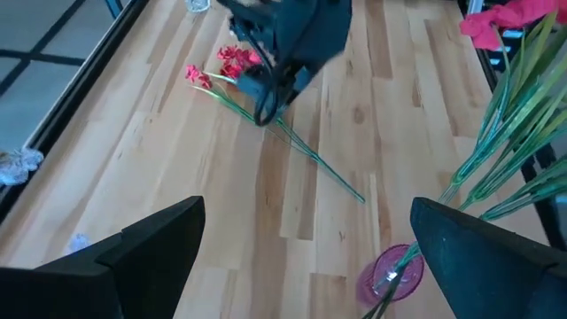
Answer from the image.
- What move in the plane at right angles to the fingers makes the tool tip face the pink vase head-on?
- 88 millimetres to the right and 156 millimetres down, then it's aligned.
- What's the range from the camera to the pink vase?
- That's 303 millimetres.
